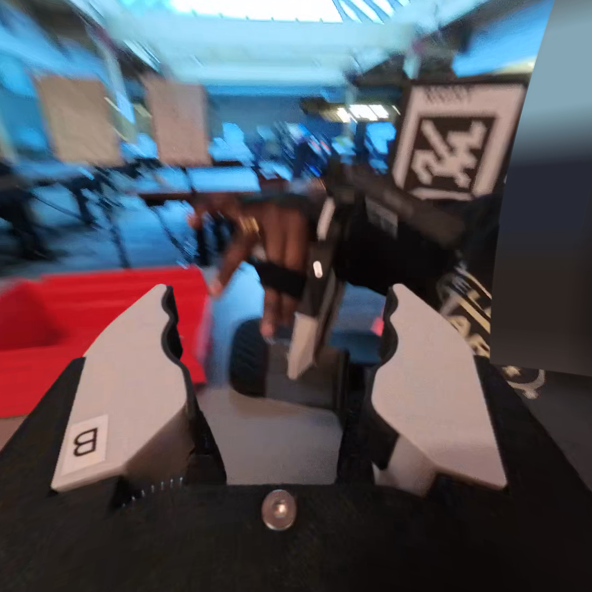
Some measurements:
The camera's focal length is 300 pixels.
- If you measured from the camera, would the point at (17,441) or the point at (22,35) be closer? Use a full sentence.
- Between the point at (17,441) and the point at (22,35), the one closer to the camera is the point at (17,441).
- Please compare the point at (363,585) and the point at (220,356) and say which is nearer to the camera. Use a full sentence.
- Comparing how far the point at (363,585) and the point at (220,356) are from the camera, the nearer is the point at (363,585).
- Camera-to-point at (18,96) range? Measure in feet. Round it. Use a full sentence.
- Along the camera's viewing axis, the point at (18,96) is 15 feet out.
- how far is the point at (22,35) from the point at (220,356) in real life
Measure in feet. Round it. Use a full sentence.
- The segment joining the point at (220,356) and the point at (22,35) has a length of 23 feet.
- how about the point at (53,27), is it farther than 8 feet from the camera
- yes
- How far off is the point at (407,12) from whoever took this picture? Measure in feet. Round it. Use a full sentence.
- From where the picture was taken, the point at (407,12) is about 16 feet away.
